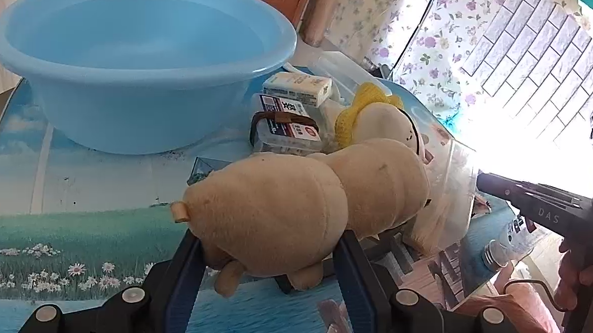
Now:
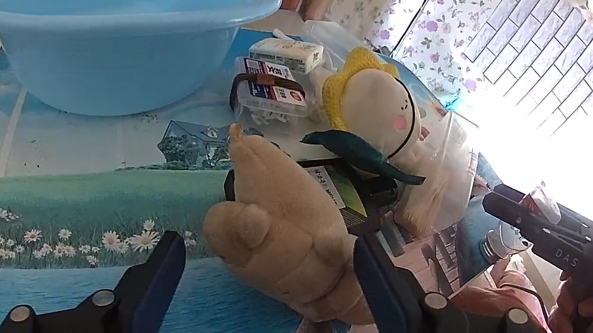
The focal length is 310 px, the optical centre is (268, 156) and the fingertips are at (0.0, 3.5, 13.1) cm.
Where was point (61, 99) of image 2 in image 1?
[90, 138]
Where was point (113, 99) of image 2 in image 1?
[140, 138]
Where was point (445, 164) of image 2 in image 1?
[447, 188]
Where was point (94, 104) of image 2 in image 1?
[122, 143]
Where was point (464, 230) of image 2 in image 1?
[466, 245]
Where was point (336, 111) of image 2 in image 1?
[347, 144]
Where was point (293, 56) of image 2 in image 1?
[305, 91]
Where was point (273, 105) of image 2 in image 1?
[290, 142]
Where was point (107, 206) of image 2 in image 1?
[146, 241]
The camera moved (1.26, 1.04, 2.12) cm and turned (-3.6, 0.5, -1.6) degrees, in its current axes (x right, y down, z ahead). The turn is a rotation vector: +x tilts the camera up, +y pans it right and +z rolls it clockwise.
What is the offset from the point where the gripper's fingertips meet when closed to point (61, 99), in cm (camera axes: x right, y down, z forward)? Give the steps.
Same point in image 1: (90, 138)
Lens distortion: too large to triangulate
Depth ≈ 16.8 cm
Right of the camera ≈ -13.5 cm
Down from the camera ≈ -3.8 cm
From the fingertips = (right, down, depth) - fingertips = (-13.5, -3.8, 16.8) - (0.0, 3.5, 13.1) = (-13.5, -7.3, 3.7) cm
Between the fingers? no
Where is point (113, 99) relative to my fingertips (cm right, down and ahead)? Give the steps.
Same point in image 1: (140, 138)
Lens distortion: too large to triangulate
Depth ≈ 17.7 cm
Right of the camera ≈ -9.9 cm
Down from the camera ≈ -3.7 cm
From the fingertips = (right, down, depth) - fingertips = (-9.9, -3.7, 17.7) - (0.0, 3.5, 13.1) = (-9.9, -7.2, 4.6) cm
Between the fingers? no
